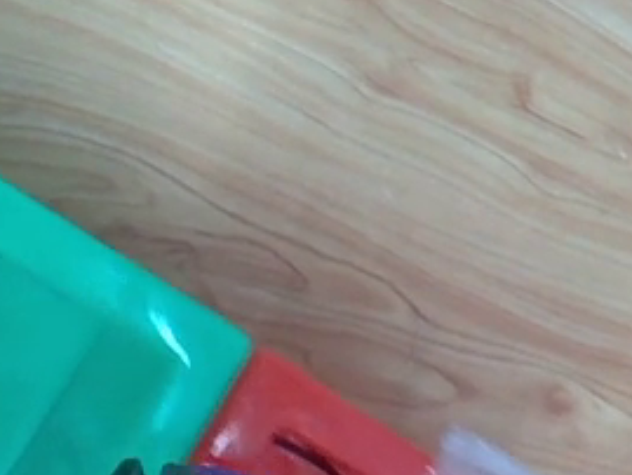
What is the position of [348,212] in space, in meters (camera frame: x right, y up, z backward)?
(0.008, 0.006, -0.262)

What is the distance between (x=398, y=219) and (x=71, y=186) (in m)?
0.084

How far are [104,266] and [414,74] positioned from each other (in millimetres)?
128

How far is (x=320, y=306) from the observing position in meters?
0.260

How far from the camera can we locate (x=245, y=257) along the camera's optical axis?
0.829ft

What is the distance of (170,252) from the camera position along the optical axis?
0.807 ft

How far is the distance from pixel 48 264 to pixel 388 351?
126 mm

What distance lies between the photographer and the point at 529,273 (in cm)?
28.0

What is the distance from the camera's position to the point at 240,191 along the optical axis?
9.93 inches

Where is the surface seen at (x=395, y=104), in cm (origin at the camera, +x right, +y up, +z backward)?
(1.9, 3.3, -26.6)

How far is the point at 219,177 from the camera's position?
0.250 meters

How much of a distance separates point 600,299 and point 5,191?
0.183 metres

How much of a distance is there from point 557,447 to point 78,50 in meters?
0.166

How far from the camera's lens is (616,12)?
0.288 meters

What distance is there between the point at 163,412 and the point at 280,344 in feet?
0.300

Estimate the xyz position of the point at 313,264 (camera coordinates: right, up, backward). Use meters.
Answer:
(-0.001, -0.007, -0.259)

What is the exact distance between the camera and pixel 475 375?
275 millimetres

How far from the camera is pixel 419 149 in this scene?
10.57 inches
